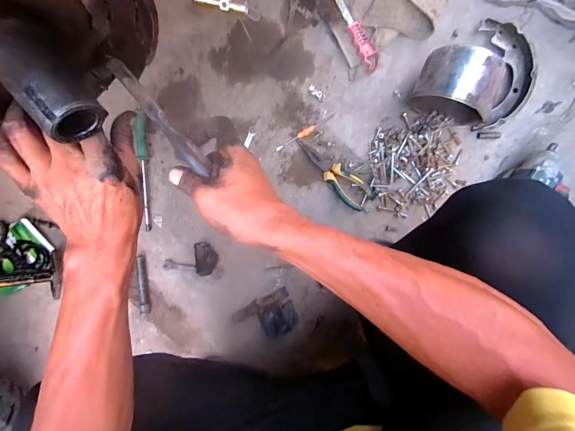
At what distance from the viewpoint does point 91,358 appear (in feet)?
0.984

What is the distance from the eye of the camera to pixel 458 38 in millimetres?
612

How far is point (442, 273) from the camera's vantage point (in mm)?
255

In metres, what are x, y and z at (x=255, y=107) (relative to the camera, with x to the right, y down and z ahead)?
(-0.065, -0.223, 0.645)

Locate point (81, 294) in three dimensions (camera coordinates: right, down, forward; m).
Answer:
(-0.197, 0.076, 0.300)

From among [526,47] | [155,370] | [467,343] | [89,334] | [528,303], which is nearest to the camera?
[467,343]

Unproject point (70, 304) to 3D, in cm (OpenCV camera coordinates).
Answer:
(-20.8, 8.6, 30.1)

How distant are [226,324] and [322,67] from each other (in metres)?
0.583

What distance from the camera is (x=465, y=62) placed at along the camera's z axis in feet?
1.658

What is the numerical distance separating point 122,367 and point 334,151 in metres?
0.516

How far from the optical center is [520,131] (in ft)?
2.046

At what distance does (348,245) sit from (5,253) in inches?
30.14

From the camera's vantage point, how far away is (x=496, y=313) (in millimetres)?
234

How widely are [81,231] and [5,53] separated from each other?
14.9 cm

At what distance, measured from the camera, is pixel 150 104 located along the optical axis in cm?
29.6

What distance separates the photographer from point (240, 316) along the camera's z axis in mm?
677

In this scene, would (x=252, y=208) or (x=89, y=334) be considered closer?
(x=252, y=208)

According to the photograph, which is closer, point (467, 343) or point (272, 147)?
point (467, 343)

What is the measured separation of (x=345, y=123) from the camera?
64.0cm

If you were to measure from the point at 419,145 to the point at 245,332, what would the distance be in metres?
0.539

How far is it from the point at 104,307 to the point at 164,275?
40.4cm

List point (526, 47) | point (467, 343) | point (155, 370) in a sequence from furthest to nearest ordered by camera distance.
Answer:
1. point (526, 47)
2. point (155, 370)
3. point (467, 343)

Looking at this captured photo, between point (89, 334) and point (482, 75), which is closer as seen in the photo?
point (89, 334)
